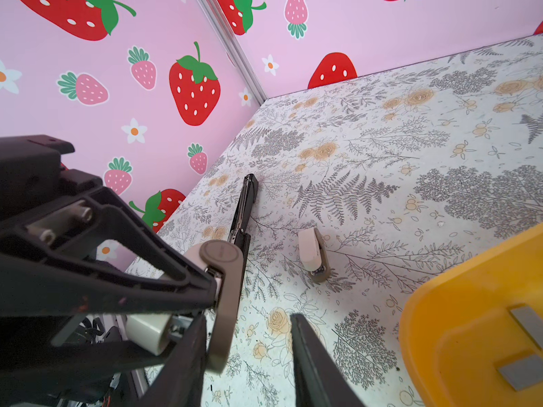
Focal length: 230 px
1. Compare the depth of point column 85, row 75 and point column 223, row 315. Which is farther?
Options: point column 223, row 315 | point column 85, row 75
point column 85, row 75
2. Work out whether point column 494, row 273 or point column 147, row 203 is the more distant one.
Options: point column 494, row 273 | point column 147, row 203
point column 147, row 203
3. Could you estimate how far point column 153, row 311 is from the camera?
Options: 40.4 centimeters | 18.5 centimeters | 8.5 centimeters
8.5 centimeters
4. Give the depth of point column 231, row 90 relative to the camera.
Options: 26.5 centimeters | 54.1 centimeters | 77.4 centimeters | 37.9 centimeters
77.4 centimeters
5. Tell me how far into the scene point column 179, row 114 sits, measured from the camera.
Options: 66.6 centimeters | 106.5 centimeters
66.6 centimeters
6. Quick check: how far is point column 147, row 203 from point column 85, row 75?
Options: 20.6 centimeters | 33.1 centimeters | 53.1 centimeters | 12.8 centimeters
33.1 centimeters
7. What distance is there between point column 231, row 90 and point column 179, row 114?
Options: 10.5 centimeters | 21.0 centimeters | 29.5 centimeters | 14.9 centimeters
21.0 centimeters
